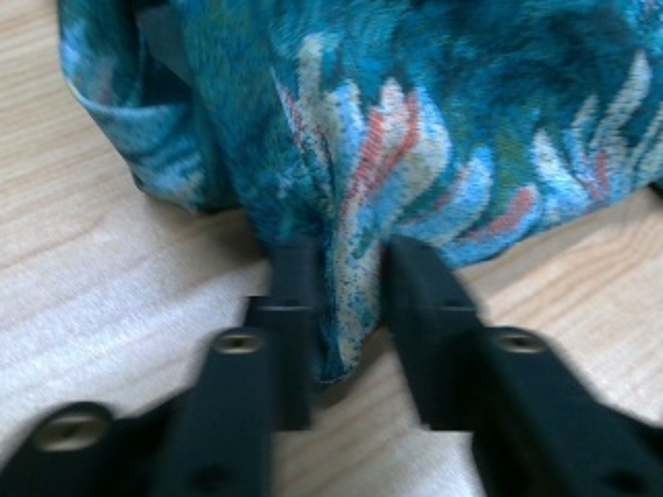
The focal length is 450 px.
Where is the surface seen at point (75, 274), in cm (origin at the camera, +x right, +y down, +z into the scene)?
(-6.3, 0.6, 10.6)

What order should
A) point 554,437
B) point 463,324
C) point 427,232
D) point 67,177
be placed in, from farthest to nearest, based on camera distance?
point 67,177
point 427,232
point 463,324
point 554,437

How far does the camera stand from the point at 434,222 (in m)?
0.095

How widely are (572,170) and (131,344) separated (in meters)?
0.107

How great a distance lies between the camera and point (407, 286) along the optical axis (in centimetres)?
8.1

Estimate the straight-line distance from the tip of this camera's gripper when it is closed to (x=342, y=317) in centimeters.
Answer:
2.8

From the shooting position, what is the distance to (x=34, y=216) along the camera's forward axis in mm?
111

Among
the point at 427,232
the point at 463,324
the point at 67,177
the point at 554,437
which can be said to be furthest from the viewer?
the point at 67,177

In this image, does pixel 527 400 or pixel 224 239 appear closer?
pixel 527 400

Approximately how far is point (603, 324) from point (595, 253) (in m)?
0.021

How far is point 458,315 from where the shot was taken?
73mm

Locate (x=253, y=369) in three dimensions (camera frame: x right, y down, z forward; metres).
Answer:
(-0.011, 0.017, 0.063)

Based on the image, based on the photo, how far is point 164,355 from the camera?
102 millimetres

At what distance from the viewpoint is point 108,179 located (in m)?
0.118

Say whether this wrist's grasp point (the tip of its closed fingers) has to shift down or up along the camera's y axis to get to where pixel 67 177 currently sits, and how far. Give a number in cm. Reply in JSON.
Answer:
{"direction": "up", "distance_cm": 2.7}

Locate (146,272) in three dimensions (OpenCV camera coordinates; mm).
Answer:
(-46, 6, 109)

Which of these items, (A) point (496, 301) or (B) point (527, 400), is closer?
(B) point (527, 400)

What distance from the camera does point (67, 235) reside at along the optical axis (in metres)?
0.110

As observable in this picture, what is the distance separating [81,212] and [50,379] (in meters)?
0.042

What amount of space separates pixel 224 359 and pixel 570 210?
0.082m

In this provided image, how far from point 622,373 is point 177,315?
0.113 m

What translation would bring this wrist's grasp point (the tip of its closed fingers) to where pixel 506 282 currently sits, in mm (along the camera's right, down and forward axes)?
(44, 2, 10)

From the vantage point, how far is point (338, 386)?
10.5cm

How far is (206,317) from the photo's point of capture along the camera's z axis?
0.351 ft

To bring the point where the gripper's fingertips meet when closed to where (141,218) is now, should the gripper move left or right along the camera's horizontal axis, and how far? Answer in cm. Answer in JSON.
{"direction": "left", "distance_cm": 5.3}
